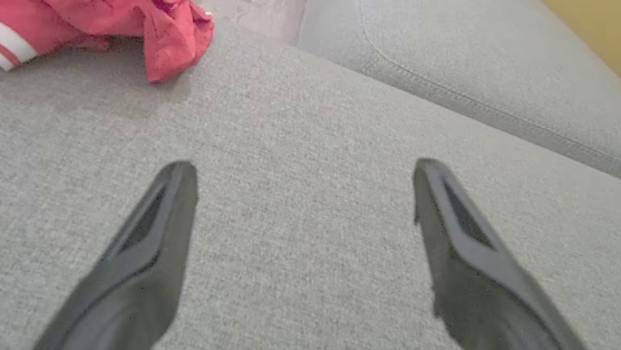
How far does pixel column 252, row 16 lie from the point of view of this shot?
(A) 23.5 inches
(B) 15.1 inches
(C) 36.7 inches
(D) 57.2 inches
(D) 57.2 inches
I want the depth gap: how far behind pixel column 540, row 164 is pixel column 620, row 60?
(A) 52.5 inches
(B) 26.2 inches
(B) 26.2 inches
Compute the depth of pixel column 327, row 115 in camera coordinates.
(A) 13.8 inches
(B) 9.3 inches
(A) 13.8 inches
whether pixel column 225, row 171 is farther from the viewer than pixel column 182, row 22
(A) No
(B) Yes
(A) No
